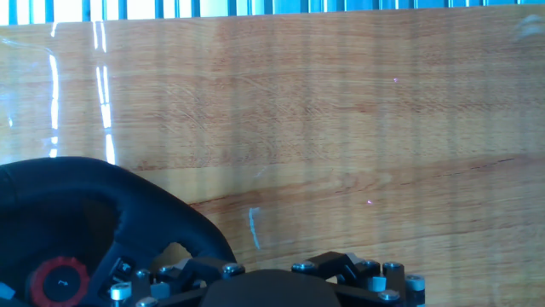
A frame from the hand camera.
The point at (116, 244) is 13.3 centimeters above the work surface.
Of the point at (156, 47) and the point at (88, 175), the point at (156, 47) is lower.
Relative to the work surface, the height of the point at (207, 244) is 9.4 centimeters.
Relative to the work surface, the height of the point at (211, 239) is 9.2 centimeters.
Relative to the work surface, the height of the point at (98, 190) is 14.0 centimeters.
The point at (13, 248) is 17.4 centimeters above the work surface.
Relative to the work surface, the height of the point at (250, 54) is 0.0 centimeters.
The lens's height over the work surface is 42.5 centimeters.
